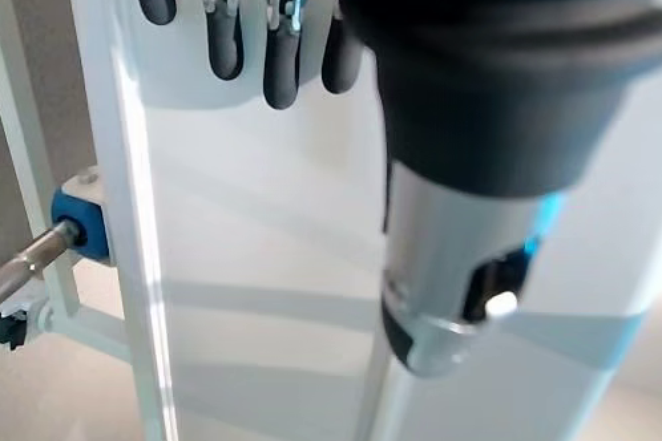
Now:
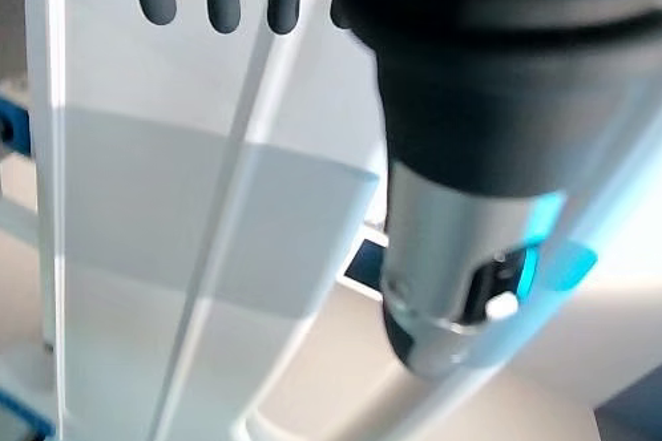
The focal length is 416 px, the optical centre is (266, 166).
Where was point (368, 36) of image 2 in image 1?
on the gripper
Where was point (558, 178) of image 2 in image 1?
on the gripper
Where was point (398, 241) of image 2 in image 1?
on the gripper
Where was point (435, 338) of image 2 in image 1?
on the gripper
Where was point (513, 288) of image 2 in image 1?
on the gripper
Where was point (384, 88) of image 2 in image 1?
on the gripper
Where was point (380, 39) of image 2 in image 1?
on the gripper
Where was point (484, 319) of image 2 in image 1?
on the gripper
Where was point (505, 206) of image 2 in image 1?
on the gripper
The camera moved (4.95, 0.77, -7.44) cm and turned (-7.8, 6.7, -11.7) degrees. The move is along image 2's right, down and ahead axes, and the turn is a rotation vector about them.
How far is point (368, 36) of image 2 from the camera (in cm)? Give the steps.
Same point in image 1: it moves with the camera, so can't triangulate
Depth by eye ≈ 5.9 cm
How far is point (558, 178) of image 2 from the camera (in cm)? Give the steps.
Same point in image 1: it moves with the camera, so can't triangulate
Depth by eye ≈ 5.7 cm
